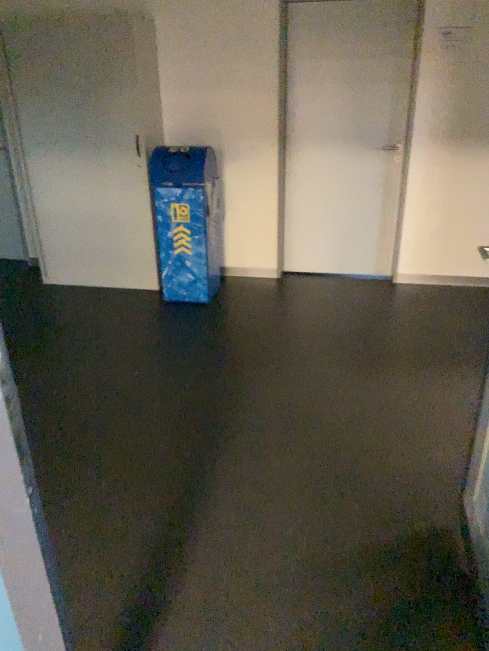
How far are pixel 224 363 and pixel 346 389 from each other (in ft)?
2.38

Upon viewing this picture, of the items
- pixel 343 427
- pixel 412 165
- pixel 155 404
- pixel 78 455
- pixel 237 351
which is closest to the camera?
pixel 78 455

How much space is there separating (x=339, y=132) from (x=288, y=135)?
386 mm

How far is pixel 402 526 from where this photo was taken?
1.98m

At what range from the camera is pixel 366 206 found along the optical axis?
14.1ft

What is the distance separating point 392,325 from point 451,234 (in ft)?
3.43

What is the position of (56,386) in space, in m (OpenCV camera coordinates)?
(-1.01, 0.37, 2.94)

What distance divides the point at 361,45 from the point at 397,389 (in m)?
2.49

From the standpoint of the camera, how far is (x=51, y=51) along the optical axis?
3729 millimetres

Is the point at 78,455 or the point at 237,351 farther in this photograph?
the point at 237,351

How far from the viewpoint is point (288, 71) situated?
4.00 meters

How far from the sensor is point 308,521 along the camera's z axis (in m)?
2.02

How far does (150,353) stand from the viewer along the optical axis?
3.31m

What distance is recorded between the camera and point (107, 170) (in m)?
3.99

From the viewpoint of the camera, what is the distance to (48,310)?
397 centimetres

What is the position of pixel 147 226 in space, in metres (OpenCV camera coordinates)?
(-0.73, -0.70, 4.13)

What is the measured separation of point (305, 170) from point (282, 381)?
2.01 metres

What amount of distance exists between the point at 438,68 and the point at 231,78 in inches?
56.4

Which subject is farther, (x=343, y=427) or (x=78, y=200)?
(x=78, y=200)

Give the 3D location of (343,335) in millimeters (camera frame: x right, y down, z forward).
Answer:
(640, 110, 3473)

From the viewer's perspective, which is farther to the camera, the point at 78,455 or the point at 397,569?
the point at 78,455

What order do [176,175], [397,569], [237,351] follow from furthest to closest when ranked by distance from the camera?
[176,175] → [237,351] → [397,569]

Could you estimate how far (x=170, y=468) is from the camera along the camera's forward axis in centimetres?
231
